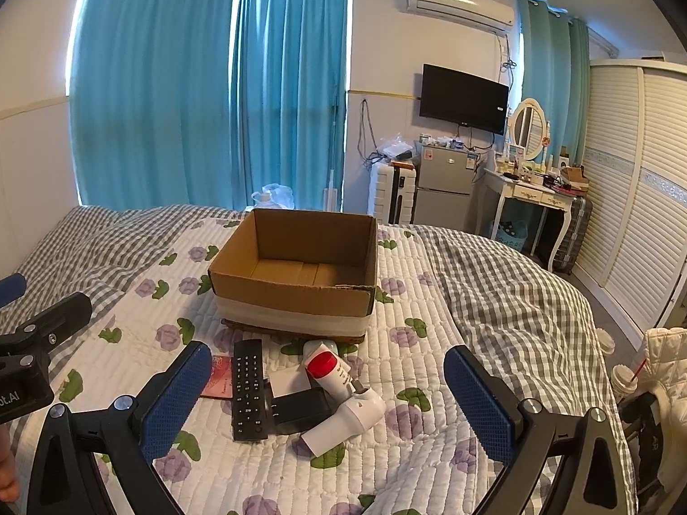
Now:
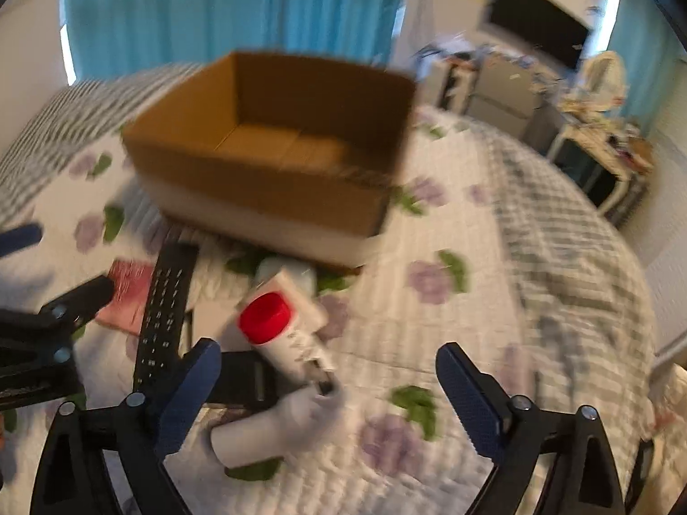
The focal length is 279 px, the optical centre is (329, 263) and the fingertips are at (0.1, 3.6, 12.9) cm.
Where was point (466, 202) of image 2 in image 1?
[419, 285]
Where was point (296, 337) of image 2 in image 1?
[341, 370]
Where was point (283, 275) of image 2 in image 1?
[324, 345]
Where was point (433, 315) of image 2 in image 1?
[412, 351]
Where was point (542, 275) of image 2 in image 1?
[477, 313]
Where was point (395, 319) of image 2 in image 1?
[390, 358]
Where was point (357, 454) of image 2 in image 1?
[388, 432]
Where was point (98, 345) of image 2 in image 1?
[200, 410]
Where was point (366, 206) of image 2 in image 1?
[361, 299]
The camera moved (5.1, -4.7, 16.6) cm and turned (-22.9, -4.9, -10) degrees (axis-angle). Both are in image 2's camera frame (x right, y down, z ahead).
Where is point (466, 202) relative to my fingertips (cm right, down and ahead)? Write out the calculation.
Same point in image 1: (419, 285)
Lens distortion: too large to triangulate
Depth by eye ≈ 29.8 cm
Right of the camera ≈ 16.3 cm
Down from the camera ≈ -7.2 cm
Offset = (right, down, depth) - fingertips = (16.3, -7.2, 29.8) - (0.1, 3.6, 12.9) = (16.2, -10.8, 16.9) cm
Between the fingers? no
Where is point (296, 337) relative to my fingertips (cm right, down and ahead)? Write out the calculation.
Same point in image 1: (341, 370)
Lens distortion: too large to triangulate
Depth by eye ≈ 16.7 cm
Right of the camera = (x - centre x) * depth / focal length = (296 - 329) * 16.7 / 279 = -2.0 cm
Down from the camera = (y - centre y) * depth / focal length = (337 - 263) * 16.7 / 279 = 4.4 cm
Offset = (right, down, depth) - fingertips = (-2.0, 4.4, 16.7) - (0.1, 3.6, 12.9) = (-2.1, 0.8, 3.8) cm
Between the fingers? no
